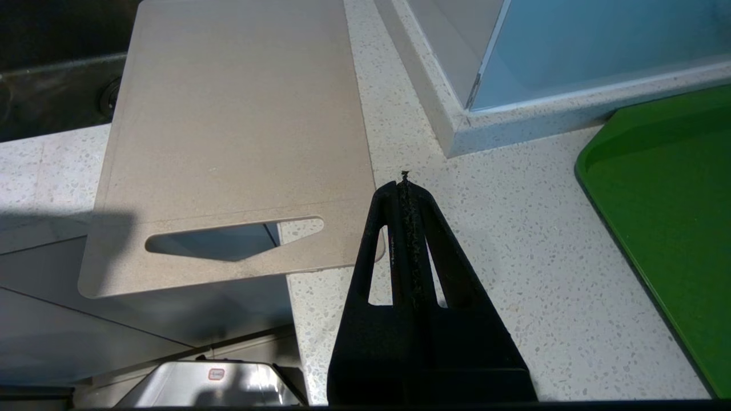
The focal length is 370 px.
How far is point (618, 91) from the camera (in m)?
0.351
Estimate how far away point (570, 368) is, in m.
0.278
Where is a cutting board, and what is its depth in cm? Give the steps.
Position in the image: (237, 149)
Opposite edges: (107, 148), (367, 148)
Size in the image = 367 - 107 = 260 px
Real size: about 25.2 cm
Depth = focal length * real size / size in the image = 370 * 25.2 / 260 = 35.9 cm
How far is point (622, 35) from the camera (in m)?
0.292
